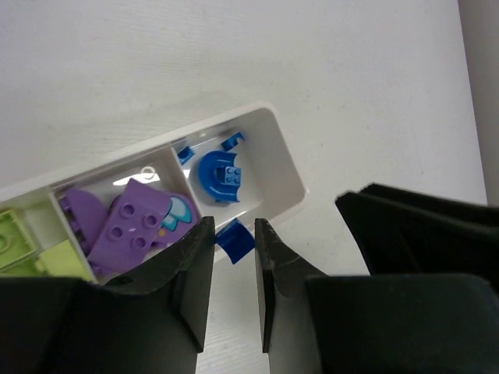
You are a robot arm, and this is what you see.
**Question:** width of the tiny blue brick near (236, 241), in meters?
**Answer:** 0.016 m

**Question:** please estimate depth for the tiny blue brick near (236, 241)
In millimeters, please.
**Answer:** 156 mm

